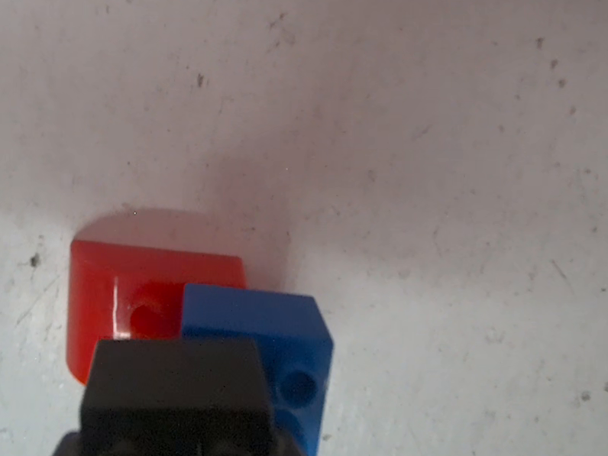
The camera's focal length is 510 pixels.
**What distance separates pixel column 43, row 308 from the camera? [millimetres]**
138

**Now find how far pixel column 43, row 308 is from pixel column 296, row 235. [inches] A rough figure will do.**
3

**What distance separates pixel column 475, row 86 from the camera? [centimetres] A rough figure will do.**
14

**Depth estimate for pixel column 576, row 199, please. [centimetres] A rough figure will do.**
16

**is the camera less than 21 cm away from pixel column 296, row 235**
Yes.

